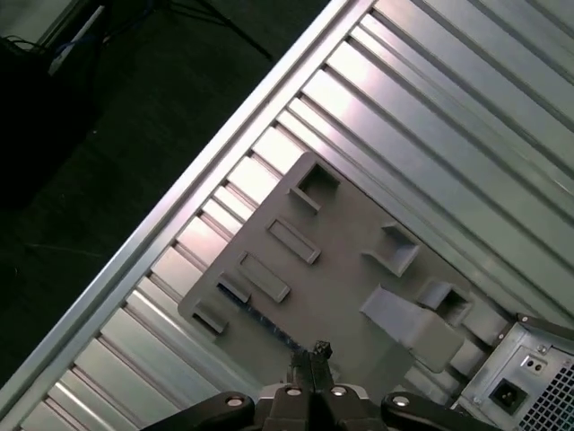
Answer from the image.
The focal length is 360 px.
> Is pixel (257,102) nearer the camera than pixel (216,127), or is it the reverse?
Pixel (257,102).
> How far off is the ram near (267,321) from whoever took this picture? (Unit: m)
0.34 metres.
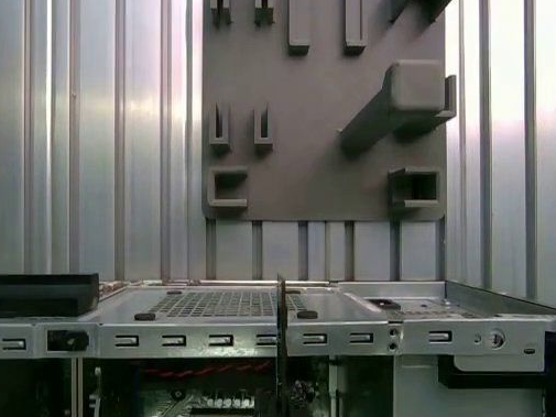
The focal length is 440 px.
> Is pixel (160,36) nearer the camera than pixel (317,337), or is it the reverse?
Pixel (317,337).
> How far off is pixel (467,132) from whoever took this picture? (Unit: m)
0.39 metres.
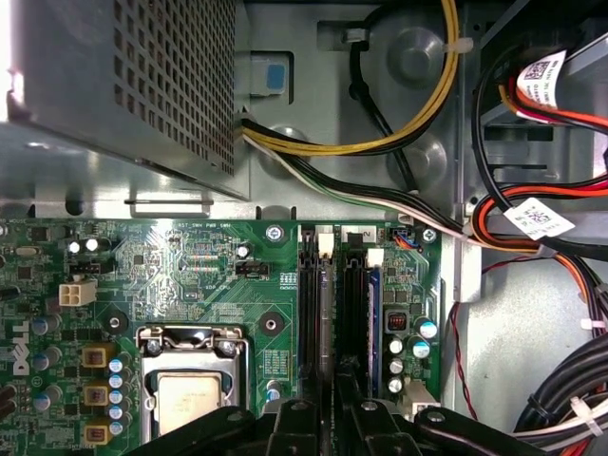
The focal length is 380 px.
> Is the power supply box near (123,85) nearer the camera than pixel (578,68), or is it the reverse?
The power supply box near (123,85).
> How far off is pixel (384,76) from whoever took this picture? (Unit: m)
0.19 metres.
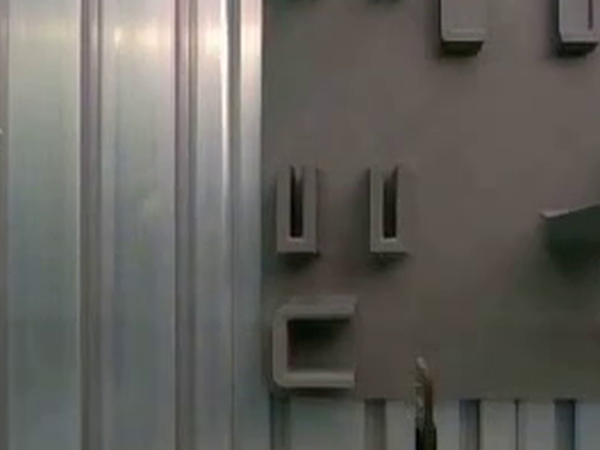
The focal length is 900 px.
> How far off is the slatted table near (53,169) from whoever took this picture? (Unit: m)
0.38 metres.
